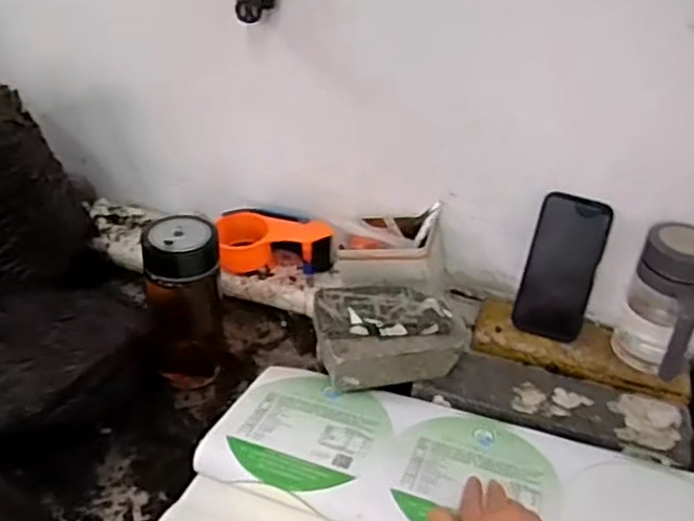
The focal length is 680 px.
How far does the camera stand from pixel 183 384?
765 millimetres

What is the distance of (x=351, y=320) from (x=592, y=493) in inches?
10.90

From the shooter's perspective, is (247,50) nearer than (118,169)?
Yes

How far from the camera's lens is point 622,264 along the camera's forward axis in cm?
78.0

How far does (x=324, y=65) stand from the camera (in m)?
0.814

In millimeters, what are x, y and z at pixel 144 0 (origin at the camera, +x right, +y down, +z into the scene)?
(-256, -329, 859)

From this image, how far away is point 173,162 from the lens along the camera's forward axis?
962 mm

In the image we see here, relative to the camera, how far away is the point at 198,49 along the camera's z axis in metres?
0.855

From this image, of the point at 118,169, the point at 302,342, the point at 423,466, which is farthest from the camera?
the point at 118,169

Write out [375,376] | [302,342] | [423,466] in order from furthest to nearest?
[302,342] → [375,376] → [423,466]

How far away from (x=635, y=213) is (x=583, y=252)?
0.071 m

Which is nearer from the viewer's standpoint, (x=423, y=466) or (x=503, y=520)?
(x=503, y=520)

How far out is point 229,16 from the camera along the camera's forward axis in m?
0.808

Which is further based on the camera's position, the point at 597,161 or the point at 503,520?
the point at 597,161

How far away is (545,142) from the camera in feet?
2.500

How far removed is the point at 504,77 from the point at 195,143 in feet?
1.380

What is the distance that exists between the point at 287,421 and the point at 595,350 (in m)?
0.369

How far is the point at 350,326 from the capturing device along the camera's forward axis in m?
0.699

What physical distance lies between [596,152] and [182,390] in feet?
1.720

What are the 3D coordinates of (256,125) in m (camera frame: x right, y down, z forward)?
(-0.115, -0.172, 0.863)

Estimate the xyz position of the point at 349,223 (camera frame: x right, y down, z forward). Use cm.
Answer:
(0.3, -4.4, 80.2)

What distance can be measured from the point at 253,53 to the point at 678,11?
468mm

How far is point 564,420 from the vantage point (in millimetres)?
676
